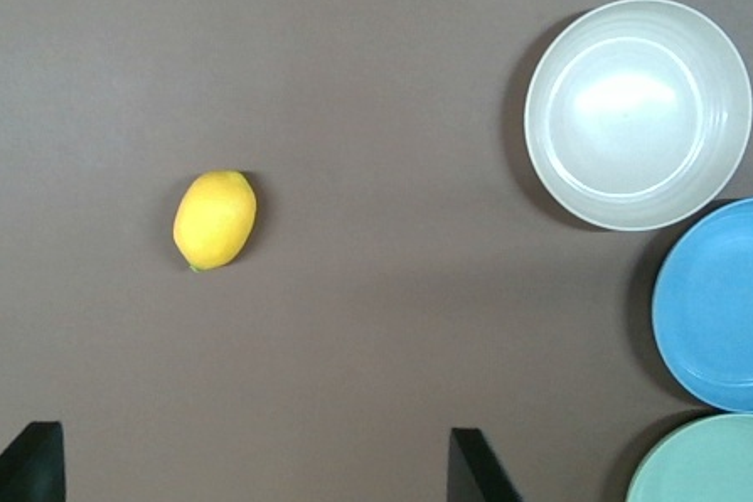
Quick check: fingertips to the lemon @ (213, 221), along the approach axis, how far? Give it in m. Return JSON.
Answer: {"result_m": 0.368}
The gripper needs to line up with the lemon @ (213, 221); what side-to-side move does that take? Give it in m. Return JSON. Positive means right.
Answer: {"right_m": -0.059}
